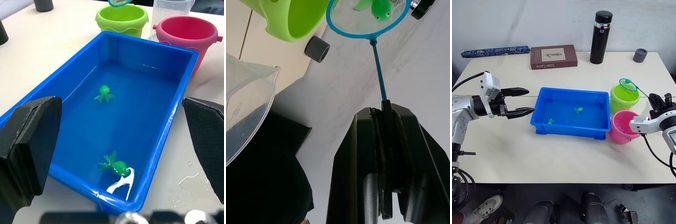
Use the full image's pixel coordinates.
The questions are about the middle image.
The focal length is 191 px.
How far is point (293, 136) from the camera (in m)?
0.797
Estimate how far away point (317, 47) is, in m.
0.512
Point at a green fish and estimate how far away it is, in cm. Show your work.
Pixel: (380, 7)
Opposite edges: (355, 5), (391, 5)
Apparent size = 391 - 355 = 36 px
Actual size: about 3.3 cm
Distance = focal length * actual size / apparent size = 191 * 3.3 / 36 = 17.5 cm
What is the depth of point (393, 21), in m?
0.171
